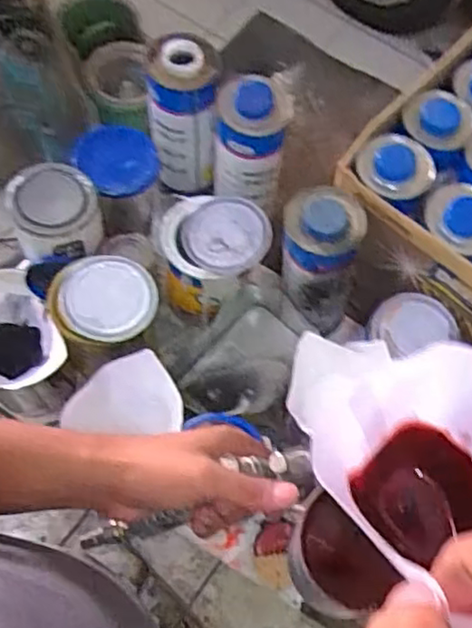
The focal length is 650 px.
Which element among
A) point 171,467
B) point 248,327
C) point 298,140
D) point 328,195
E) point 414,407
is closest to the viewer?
point 414,407

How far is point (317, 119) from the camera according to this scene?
1111 millimetres

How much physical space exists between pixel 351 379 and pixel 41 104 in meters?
0.757

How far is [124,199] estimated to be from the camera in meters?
0.818

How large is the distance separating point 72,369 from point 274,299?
26.6 centimetres

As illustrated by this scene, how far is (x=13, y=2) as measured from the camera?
0.981 m

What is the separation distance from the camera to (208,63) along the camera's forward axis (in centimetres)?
78.8

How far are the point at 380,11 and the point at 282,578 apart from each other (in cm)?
213.7

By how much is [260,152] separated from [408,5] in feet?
5.862

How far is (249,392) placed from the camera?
2.643 feet

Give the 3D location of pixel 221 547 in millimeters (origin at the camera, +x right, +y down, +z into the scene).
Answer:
(-16, 273, 726)

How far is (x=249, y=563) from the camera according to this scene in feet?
2.339

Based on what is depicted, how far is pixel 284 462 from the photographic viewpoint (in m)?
0.427

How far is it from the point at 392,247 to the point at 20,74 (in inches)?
27.37

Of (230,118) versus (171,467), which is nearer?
(171,467)

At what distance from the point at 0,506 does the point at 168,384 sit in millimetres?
278

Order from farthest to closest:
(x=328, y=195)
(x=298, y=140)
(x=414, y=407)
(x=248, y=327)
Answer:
(x=298, y=140), (x=248, y=327), (x=328, y=195), (x=414, y=407)

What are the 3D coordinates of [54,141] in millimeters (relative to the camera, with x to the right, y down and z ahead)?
(-300, -282, 1168)

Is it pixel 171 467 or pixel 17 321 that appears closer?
pixel 171 467

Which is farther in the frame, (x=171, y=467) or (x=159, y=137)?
(x=159, y=137)

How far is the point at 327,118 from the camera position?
1.118 meters

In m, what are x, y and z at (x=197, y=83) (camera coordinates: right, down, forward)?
(-0.040, -0.259, 0.793)

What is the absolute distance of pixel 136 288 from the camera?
70.9 centimetres
